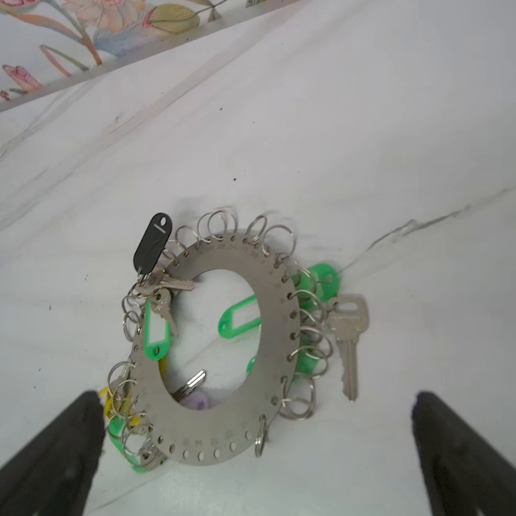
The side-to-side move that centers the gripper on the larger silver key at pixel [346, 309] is 0.058 metres right.
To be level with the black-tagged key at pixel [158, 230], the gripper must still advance 0.180 metres.
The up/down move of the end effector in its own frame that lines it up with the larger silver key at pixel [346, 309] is 0.056 metres down.
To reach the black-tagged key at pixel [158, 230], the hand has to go left.
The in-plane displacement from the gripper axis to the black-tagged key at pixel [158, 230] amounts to 0.073 metres left and 0.047 metres down.
